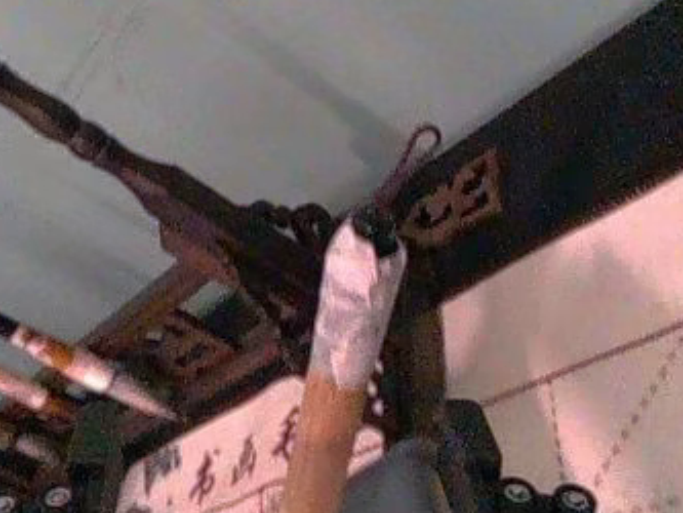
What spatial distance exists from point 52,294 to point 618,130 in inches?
14.80

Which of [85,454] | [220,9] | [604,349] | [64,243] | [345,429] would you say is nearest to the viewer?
[85,454]

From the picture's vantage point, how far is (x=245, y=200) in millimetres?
451

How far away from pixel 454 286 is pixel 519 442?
0.083m

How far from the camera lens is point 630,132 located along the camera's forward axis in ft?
1.027

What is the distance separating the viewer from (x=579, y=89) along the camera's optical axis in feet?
1.145

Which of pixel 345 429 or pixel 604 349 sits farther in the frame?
pixel 604 349

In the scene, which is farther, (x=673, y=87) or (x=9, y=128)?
(x=9, y=128)

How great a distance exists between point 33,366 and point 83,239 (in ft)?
0.530

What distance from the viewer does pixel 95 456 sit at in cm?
14.9

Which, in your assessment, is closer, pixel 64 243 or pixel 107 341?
pixel 107 341

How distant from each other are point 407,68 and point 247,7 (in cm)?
8.0

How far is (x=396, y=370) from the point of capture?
0.307 m

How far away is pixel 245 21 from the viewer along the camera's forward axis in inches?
14.08

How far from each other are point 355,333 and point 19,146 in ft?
1.083

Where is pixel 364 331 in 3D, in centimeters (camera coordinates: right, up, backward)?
(0.4, -1.4, -15.9)

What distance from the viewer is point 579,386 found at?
275 mm

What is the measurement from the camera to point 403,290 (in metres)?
0.333

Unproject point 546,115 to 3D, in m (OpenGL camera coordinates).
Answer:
(0.088, 0.061, -0.357)

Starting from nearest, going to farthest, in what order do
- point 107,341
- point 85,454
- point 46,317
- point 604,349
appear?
1. point 85,454
2. point 604,349
3. point 107,341
4. point 46,317

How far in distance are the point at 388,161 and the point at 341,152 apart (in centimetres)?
2.5

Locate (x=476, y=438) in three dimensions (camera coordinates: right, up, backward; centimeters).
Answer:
(2.5, -3.4, -16.4)

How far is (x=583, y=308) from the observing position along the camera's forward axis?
287 mm
